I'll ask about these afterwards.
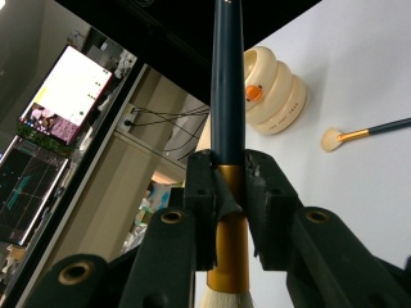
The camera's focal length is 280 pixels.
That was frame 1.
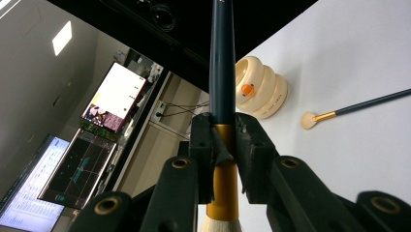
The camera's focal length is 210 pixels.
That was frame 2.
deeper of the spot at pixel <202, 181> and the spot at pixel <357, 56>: the spot at pixel <357, 56>
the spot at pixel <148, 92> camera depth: 1.622 meters
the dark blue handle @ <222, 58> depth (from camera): 0.109 meters
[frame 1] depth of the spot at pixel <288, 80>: 0.376 meters
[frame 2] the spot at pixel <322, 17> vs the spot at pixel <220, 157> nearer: the spot at pixel <220, 157>
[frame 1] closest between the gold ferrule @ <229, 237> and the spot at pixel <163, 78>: the gold ferrule @ <229, 237>
